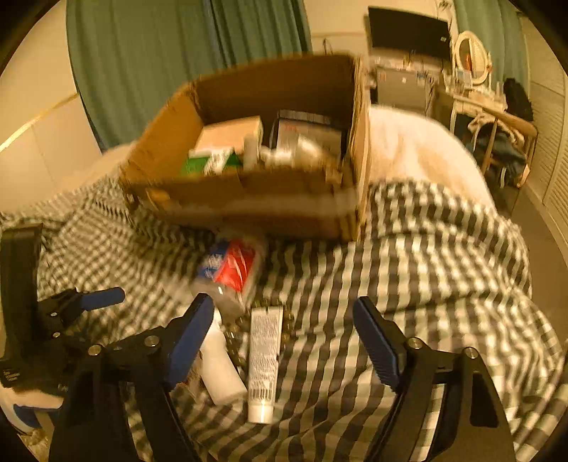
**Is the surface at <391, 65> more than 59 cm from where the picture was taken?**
yes

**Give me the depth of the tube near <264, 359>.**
I'd estimate 16.5 cm.

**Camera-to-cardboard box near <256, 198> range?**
It's 17.2 cm away.

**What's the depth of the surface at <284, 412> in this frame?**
Its depth is about 13.5 cm.

